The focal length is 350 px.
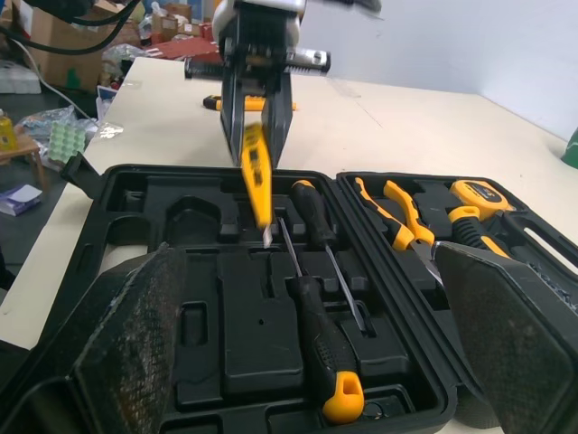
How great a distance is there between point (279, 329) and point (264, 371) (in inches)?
1.03

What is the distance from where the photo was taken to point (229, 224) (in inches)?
10.31

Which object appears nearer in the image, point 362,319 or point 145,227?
point 362,319

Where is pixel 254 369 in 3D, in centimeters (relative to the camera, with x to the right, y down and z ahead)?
(-1.8, 7.4, 17.1)

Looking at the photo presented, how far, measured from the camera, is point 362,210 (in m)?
0.291

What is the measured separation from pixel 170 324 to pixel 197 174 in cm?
23.4

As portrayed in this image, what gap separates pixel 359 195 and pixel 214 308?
0.163m

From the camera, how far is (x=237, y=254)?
234 mm

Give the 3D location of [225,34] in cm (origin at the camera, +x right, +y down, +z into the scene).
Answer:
(-4.5, -12.3, 23.9)

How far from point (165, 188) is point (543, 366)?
270 mm

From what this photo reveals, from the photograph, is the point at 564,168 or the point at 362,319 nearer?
the point at 362,319

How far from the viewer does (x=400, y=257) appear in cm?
25.3

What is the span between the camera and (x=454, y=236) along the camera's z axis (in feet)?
0.971

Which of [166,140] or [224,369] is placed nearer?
[224,369]

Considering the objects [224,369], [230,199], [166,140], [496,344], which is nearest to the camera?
[496,344]

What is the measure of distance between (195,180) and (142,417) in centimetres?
25.1

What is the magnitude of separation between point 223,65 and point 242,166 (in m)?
0.077

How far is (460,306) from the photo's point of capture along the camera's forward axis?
0.285 feet

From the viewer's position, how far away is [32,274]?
8.84 inches

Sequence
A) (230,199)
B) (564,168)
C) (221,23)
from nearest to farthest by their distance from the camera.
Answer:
(221,23) < (230,199) < (564,168)

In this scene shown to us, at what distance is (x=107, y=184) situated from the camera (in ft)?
0.884

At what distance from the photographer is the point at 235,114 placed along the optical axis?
240 millimetres

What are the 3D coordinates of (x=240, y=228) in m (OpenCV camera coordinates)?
(-0.039, 0.009, 0.270)
